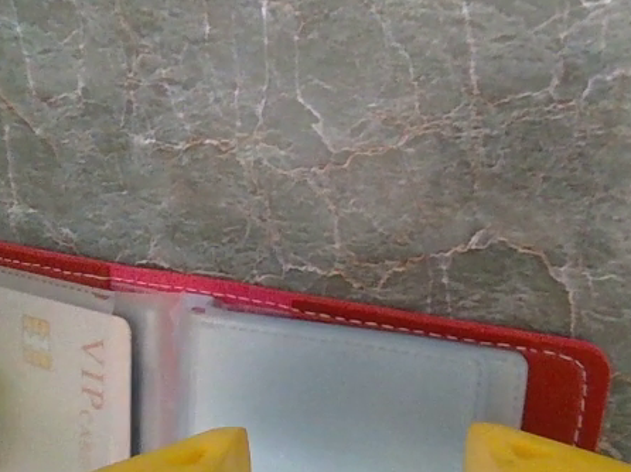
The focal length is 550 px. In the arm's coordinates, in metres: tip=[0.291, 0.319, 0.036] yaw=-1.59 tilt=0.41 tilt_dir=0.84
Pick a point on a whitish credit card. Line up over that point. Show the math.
Whitish credit card: at (51, 394)
Spot straight below the gripper: (377, 411)
Offset right in the image ≈ -0.077 m
Offset up in the image ≈ -0.007 m (measured in the arm's xy plane; from this camera angle, the point appears above the landing spot)
Image right, in the arm's axes = (cos(yaw), sin(yaw)) = (cos(-1.59), sin(-1.59)) = (-0.019, -1.000)
Image up, in the arm's axes = (-sin(yaw), cos(yaw)) = (1.000, -0.019)
Move = offset right × image right + offset up × image up = -0.077 × (-0.019, -1.000) + (-0.007) × (1.000, -0.019) = (-0.006, 0.077) m
Target = tip + move = (0.291, 0.319) + (-0.006, 0.077) = (0.285, 0.396) m
Distance to move = √((-0.006)² + 0.077²) = 0.077 m
Already lined up (within 0.02 m)? 0.077 ≥ 0.02, so no
